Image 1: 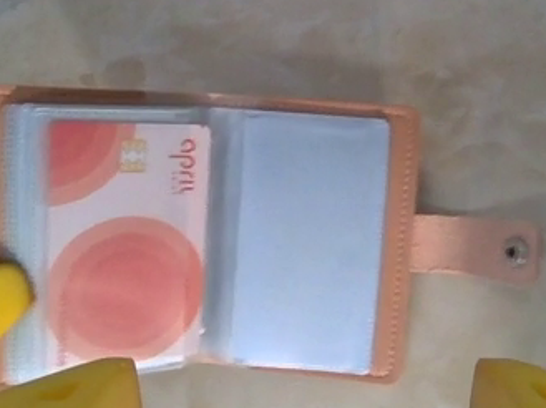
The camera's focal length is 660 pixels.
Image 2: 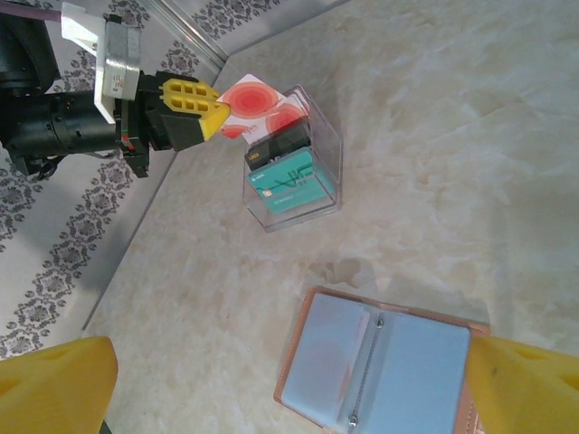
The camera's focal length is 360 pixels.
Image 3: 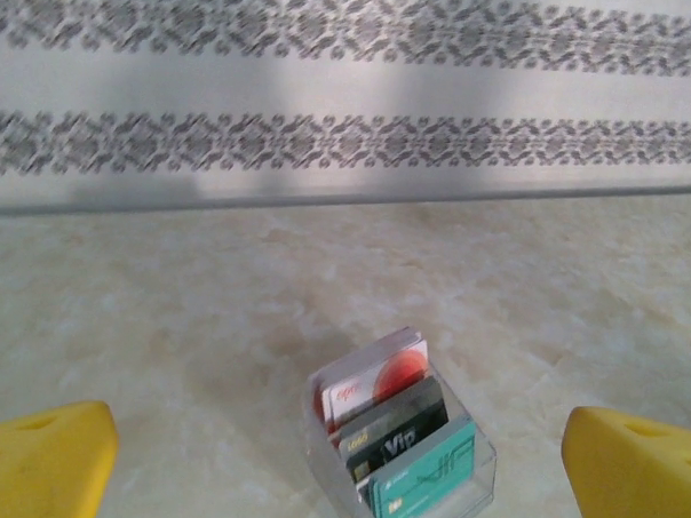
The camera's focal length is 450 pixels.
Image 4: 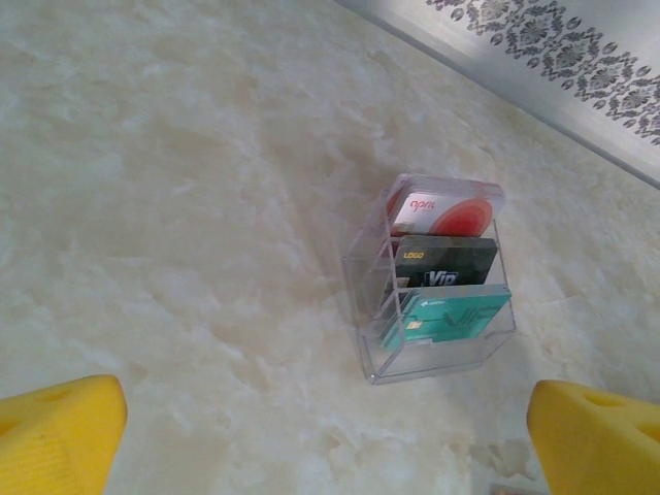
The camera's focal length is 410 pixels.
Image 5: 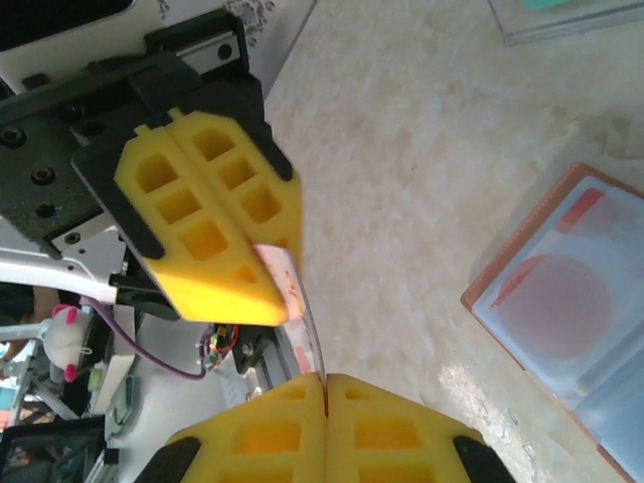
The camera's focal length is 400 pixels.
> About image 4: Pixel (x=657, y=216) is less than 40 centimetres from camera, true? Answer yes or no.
no
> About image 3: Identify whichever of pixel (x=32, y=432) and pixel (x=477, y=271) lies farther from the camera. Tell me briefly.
Pixel (x=477, y=271) is farther.
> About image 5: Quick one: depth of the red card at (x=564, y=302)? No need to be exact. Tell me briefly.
It's 20 centimetres away.
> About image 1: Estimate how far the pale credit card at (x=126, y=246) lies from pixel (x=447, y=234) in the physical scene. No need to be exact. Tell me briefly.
About 12 centimetres.
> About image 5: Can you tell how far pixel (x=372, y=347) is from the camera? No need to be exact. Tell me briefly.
Close to 30 centimetres.
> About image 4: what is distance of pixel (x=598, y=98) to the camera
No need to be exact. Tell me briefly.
Depth: 53 centimetres.
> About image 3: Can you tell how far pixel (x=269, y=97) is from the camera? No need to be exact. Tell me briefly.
It's roughly 49 centimetres from the lens.
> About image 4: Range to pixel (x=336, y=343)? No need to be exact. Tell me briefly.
Roughly 28 centimetres from the viewpoint.
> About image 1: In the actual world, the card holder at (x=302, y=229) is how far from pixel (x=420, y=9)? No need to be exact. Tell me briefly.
My estimate is 11 centimetres.
